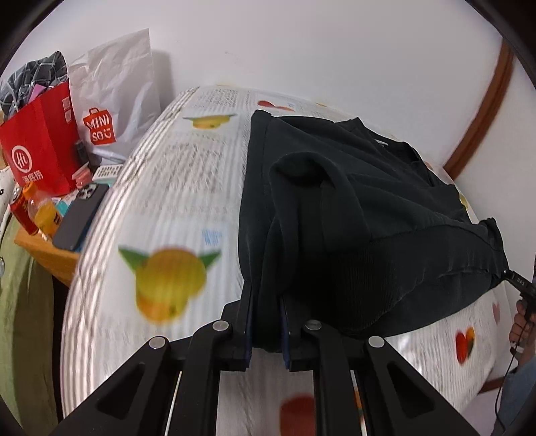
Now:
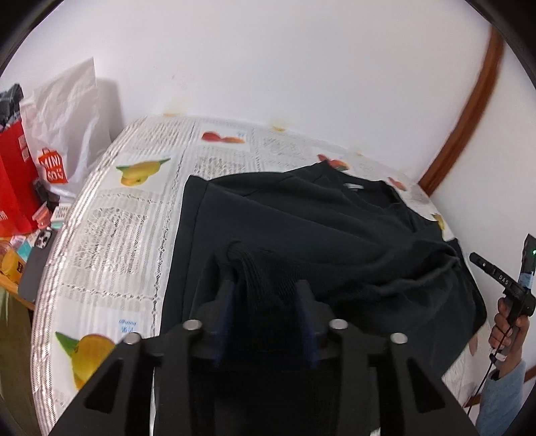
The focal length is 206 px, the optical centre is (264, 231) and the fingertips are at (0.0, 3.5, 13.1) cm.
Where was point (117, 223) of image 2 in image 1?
[195, 155]
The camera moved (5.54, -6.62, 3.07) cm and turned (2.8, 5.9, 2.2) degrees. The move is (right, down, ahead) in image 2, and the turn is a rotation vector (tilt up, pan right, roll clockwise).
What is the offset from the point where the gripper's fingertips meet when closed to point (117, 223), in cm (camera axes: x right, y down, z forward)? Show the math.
In image 1: (195, 155)
Lens distortion: too large to triangulate
Depth by eye ≈ 18.6 cm
Right of the camera ≈ -16.3 cm
Down from the camera ≈ -0.8 cm
From the fingertips = (right, down, depth) − fingertips = (-16.3, -0.8, 18.6) − (0.0, 3.5, 13.1) = (-16.3, -4.3, 5.5) cm
Would closing now pinch that exact spot? no
